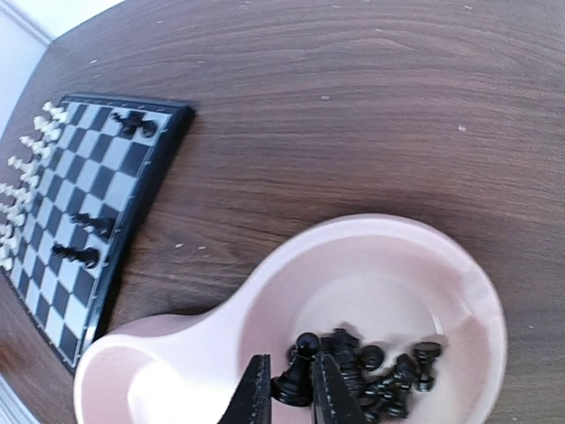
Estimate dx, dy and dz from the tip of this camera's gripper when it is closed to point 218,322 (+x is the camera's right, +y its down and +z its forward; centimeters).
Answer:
(-3.6, 0.3, 5.0)

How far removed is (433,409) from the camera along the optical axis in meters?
0.124

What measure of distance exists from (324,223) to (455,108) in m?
0.142

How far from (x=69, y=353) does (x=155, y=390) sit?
0.367ft

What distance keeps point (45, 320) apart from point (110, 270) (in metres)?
0.127

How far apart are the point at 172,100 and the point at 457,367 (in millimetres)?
320

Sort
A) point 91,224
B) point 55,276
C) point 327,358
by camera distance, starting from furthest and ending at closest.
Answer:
point 55,276
point 91,224
point 327,358

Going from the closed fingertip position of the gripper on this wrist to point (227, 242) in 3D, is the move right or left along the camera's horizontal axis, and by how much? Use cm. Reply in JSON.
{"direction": "left", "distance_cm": 4.4}

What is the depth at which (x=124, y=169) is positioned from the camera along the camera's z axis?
0.800 feet

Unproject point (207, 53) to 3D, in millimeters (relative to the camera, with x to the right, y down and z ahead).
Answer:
(-85, -166, 281)

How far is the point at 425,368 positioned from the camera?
13.9 cm

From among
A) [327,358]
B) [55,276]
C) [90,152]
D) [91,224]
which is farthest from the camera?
[90,152]

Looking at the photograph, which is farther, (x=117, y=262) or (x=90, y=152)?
(x=90, y=152)

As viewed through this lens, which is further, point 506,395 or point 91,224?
point 91,224

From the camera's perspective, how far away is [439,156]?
184 millimetres

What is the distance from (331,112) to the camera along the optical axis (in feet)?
0.711

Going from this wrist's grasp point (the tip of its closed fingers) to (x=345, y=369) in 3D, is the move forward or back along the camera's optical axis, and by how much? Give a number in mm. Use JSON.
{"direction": "forward", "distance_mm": 58}

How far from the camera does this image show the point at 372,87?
213 mm

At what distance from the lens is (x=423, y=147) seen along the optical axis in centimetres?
18.9

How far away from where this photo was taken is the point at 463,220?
16.8 cm

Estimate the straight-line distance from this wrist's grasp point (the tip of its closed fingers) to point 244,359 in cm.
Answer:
5.6

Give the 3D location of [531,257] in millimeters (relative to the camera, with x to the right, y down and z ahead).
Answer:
(157, 31, 147)

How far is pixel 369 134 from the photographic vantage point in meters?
0.203

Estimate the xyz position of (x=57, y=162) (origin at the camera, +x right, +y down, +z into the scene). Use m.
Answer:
(-0.283, -0.059, 0.292)

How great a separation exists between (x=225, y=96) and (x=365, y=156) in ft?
0.454

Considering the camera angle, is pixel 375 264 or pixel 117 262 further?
pixel 117 262

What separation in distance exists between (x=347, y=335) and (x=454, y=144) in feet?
0.476
